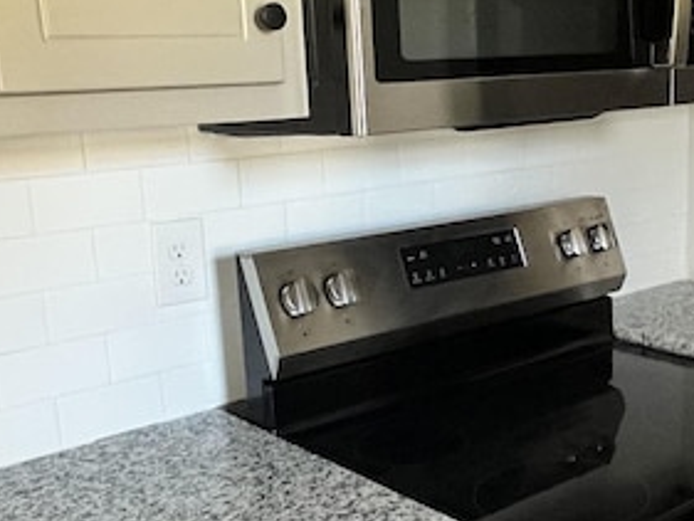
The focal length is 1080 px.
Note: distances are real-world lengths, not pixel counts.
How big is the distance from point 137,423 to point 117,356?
0.10m

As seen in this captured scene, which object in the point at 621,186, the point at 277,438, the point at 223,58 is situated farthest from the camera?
the point at 621,186

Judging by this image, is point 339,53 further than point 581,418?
No

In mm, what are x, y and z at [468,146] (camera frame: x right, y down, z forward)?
(211, -198, 1875)

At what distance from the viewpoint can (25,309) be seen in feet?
4.80

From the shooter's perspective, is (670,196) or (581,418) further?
(670,196)

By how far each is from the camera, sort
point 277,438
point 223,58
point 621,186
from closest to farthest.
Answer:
point 223,58, point 277,438, point 621,186

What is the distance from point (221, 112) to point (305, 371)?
1.51 ft

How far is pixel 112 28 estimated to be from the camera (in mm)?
1182

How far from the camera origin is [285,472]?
141 centimetres

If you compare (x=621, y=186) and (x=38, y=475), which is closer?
(x=38, y=475)

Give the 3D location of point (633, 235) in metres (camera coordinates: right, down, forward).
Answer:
(0.58, -0.05, 2.15)

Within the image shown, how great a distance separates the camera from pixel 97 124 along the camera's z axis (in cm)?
120

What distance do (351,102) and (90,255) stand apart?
17.4 inches

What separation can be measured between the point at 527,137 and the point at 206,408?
755mm

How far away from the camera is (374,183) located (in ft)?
5.78

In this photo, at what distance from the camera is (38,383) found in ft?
4.88

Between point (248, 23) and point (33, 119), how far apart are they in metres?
0.26

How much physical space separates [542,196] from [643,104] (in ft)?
1.45

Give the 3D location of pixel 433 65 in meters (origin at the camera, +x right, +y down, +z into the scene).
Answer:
(0.11, -0.24, 1.35)

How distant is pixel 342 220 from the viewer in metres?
1.73

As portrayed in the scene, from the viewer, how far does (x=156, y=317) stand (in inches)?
62.1

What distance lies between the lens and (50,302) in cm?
148
